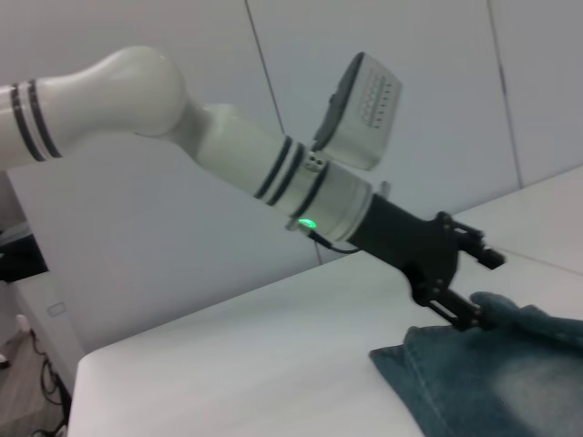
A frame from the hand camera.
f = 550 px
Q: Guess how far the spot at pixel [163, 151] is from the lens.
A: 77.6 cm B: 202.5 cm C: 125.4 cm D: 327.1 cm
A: A
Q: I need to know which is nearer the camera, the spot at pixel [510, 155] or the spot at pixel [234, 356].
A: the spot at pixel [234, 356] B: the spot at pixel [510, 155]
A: A
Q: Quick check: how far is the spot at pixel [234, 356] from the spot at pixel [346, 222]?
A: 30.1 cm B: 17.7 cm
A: A
